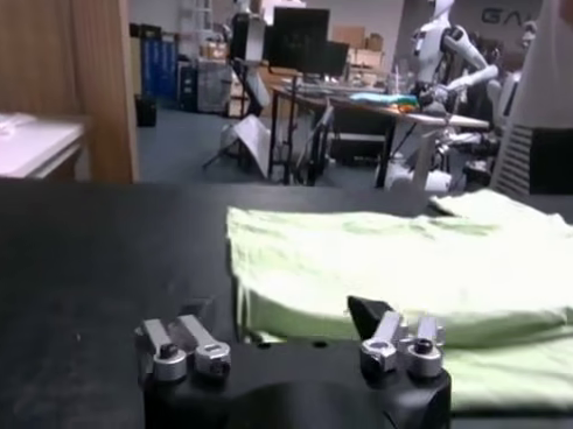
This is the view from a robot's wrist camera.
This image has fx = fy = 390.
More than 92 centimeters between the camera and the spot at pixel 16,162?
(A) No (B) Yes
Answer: A
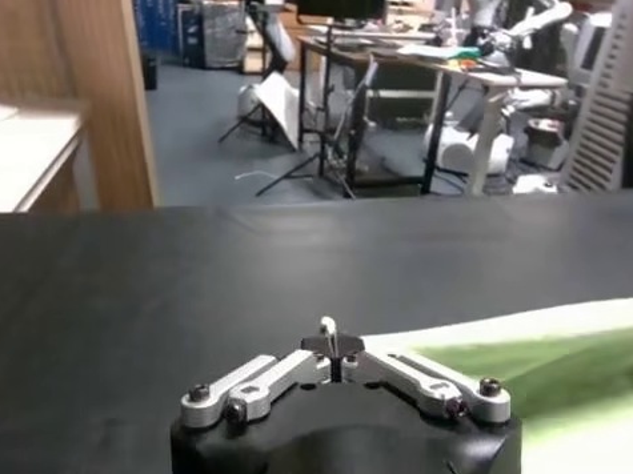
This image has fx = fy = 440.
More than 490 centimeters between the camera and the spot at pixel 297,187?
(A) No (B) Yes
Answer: A
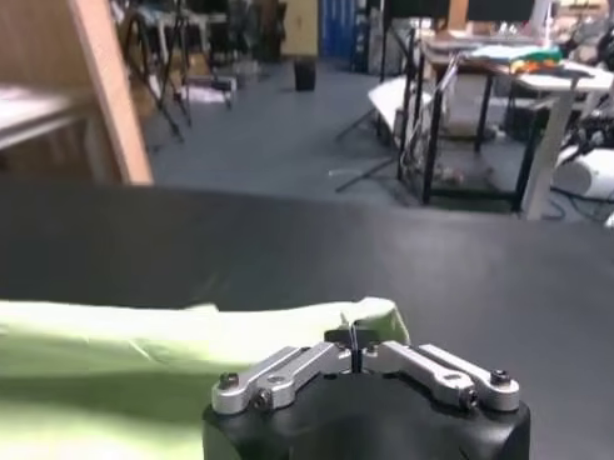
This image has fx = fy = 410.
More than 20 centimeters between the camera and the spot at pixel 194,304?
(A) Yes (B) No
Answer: A
